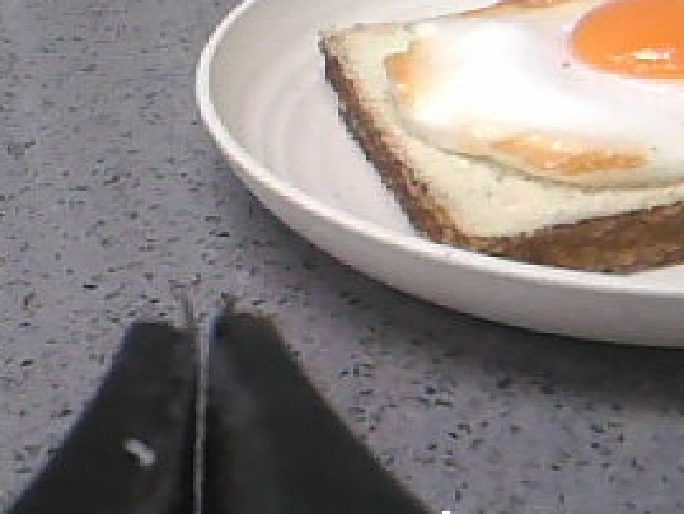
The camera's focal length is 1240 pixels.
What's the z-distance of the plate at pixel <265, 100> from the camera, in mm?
The plate at pixel <265, 100> appears at a camera distance of 307 mm.
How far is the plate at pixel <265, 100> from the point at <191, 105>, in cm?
Between the plate at pixel <265, 100> and the point at <191, 105>, the distance is 3.6 cm.
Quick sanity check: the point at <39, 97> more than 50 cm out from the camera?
no
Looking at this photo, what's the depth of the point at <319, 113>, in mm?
Seen from the camera, the point at <319, 113> lies at a depth of 314 mm.
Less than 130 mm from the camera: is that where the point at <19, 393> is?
no
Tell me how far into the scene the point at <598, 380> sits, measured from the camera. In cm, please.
Relative to the camera, the point at <598, 380> sits at a depth of 23.3 cm.
